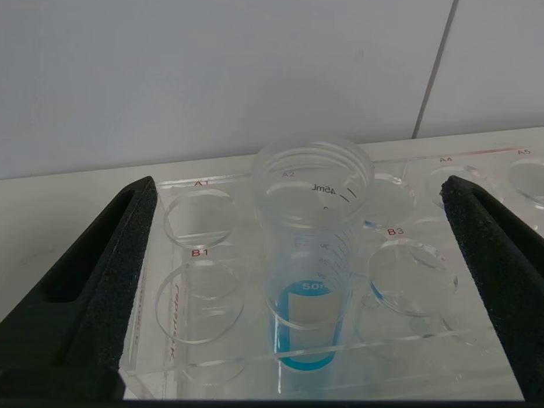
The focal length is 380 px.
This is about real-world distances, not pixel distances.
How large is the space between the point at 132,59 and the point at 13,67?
70mm

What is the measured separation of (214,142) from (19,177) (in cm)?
15.0

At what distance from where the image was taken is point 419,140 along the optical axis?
0.30m

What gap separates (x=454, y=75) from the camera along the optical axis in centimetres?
26.3

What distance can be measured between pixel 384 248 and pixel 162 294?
0.381 ft

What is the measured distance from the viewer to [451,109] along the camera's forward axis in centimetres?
28.5

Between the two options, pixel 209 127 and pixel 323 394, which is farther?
pixel 209 127

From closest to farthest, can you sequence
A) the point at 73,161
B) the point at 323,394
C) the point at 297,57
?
the point at 323,394
the point at 297,57
the point at 73,161

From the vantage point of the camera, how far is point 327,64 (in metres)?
0.24

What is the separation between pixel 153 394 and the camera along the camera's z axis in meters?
0.18

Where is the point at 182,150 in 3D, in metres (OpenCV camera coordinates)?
(-0.066, -0.040, 0.279)

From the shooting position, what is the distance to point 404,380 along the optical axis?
0.578ft

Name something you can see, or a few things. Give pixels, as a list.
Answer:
- blue tube [306, 317]

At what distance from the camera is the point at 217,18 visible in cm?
21.4

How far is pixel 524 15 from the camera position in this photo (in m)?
0.24

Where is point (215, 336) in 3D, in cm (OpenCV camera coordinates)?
(-2.7, 6.2, 17.8)

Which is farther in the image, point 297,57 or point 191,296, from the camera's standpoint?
point 297,57
